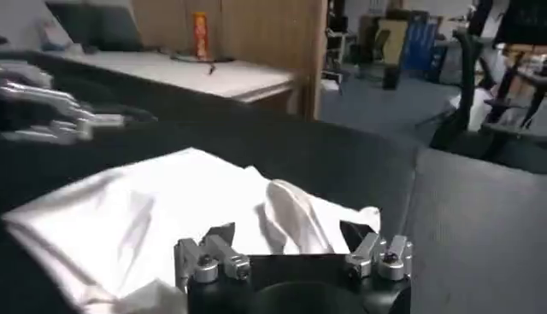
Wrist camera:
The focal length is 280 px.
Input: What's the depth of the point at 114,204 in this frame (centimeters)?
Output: 28.5 cm
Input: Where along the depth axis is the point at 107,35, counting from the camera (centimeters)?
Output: 143.6 cm
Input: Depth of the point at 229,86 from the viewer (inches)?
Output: 35.8 in
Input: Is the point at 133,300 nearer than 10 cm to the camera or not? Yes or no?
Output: no
